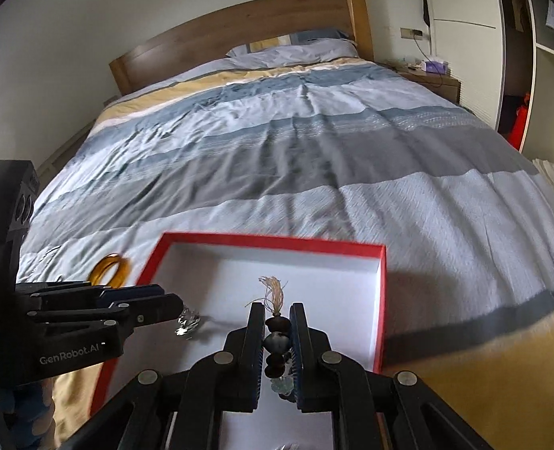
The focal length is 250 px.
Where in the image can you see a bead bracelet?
[277, 344]

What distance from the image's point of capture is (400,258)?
19.3 centimetres

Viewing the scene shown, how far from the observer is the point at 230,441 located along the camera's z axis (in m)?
0.123

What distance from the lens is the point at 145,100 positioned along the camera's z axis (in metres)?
1.158

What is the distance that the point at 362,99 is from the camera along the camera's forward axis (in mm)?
518

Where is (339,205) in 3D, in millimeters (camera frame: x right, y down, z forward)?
(67, -22, 258)

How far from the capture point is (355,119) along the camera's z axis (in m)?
0.422

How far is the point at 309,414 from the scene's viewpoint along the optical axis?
130 millimetres

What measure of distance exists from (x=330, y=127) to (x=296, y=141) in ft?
0.261

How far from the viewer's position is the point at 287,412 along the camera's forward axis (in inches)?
5.25

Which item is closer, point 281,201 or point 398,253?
point 398,253

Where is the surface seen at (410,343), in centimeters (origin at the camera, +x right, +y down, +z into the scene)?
(9.5, 8.2, 14.1)

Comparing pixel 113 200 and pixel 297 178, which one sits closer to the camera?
pixel 297 178

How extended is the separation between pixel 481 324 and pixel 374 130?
33.7cm

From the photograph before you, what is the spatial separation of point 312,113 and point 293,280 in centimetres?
40.3

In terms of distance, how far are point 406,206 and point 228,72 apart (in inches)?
49.54

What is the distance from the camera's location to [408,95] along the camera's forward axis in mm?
496

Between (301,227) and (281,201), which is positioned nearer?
(301,227)
